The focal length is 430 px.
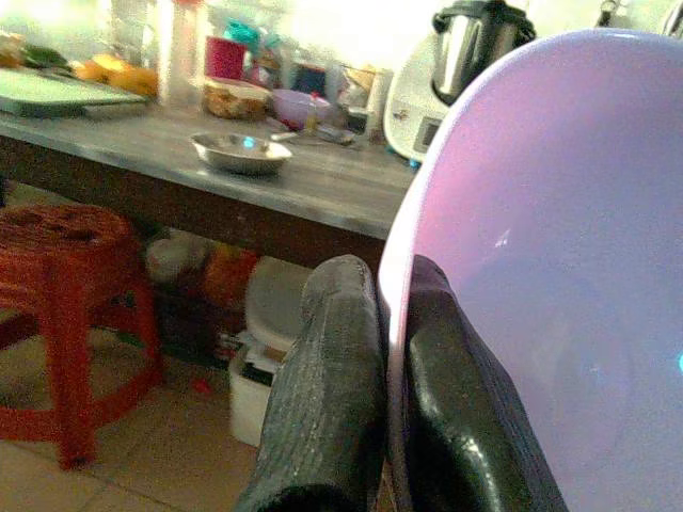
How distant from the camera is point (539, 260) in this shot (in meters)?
0.140

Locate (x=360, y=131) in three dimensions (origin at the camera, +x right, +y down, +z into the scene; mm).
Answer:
(43, -280, 1001)

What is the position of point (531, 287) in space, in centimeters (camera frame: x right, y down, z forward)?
(6.2, 1.1, 13.9)

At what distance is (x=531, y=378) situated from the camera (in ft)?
0.445

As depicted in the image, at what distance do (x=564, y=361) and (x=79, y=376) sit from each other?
910 mm

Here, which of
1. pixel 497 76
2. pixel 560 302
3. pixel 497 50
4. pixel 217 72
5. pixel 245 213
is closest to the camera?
pixel 497 76

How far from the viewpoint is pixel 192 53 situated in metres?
0.789

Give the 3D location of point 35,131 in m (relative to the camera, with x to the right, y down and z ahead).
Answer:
(-0.389, -0.153, 0.543)

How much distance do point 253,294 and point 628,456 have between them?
0.937m

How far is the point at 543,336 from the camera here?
13.9cm

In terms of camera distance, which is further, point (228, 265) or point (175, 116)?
point (228, 265)

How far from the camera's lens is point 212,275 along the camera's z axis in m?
1.136

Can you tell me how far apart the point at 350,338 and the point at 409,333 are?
0.010 meters

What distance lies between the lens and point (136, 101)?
81.2 centimetres

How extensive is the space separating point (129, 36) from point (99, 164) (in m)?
0.693

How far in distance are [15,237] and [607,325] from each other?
97.3 cm

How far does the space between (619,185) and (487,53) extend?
764 mm

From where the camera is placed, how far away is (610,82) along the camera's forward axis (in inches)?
4.00

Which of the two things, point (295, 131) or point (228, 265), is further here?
point (228, 265)

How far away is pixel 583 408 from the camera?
13.8cm

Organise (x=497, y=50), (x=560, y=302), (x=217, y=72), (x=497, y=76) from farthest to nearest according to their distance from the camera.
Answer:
1. (x=217, y=72)
2. (x=497, y=50)
3. (x=560, y=302)
4. (x=497, y=76)

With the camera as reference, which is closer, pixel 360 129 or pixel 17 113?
pixel 17 113

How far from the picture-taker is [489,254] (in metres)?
0.136
